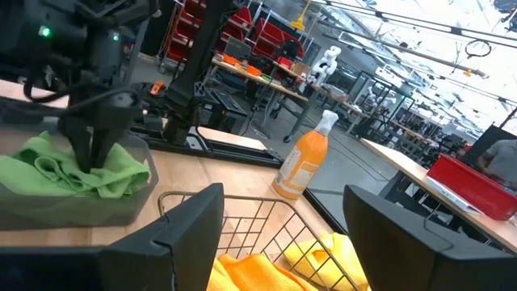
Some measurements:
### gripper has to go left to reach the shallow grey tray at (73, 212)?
Yes

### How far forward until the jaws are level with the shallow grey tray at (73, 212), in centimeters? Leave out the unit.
19.0

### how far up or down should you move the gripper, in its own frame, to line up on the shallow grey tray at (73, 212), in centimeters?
down 14.3

